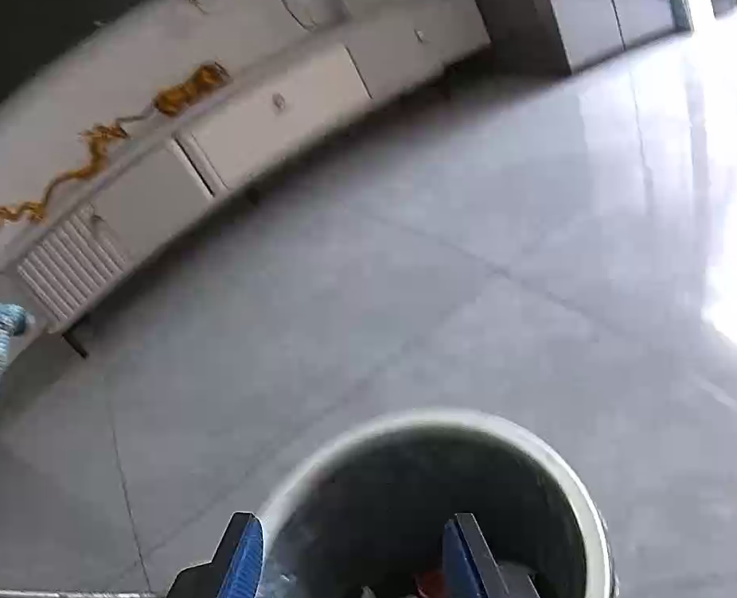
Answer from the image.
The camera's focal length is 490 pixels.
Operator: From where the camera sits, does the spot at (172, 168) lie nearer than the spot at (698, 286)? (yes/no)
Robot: No
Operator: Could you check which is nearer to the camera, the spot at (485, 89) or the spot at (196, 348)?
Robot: The spot at (196, 348)
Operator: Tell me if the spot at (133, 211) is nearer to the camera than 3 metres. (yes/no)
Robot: Yes
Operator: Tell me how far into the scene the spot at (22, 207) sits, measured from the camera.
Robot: 1.25 metres
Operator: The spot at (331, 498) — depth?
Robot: 0.35 metres
